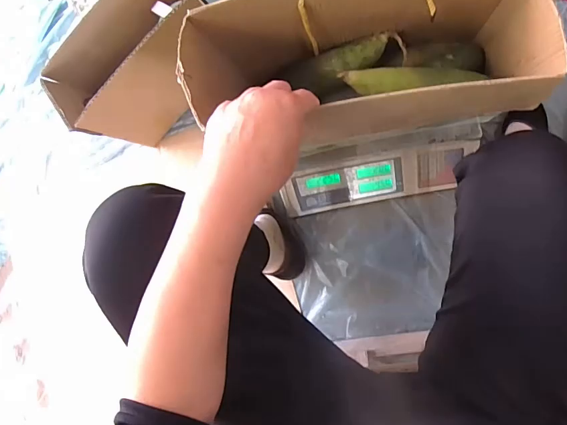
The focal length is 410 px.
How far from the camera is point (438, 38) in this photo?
54.4 cm

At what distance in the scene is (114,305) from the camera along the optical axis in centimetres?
32.3

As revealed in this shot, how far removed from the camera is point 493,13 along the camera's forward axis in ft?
1.458

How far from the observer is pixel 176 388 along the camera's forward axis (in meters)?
0.264

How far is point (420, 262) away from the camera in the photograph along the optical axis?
690 mm

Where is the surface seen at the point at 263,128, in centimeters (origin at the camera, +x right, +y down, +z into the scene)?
(-1.6, -5.8, 28.1)

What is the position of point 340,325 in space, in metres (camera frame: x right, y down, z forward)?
(0.100, 0.202, 0.715)

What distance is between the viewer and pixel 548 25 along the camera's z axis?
1.075 ft

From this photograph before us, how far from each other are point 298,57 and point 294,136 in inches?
11.87

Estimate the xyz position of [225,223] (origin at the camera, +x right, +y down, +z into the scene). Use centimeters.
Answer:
(-3.8, 0.7, 26.9)

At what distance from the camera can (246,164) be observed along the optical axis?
0.898 feet

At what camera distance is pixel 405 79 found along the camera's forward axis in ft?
1.474

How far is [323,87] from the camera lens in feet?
1.868
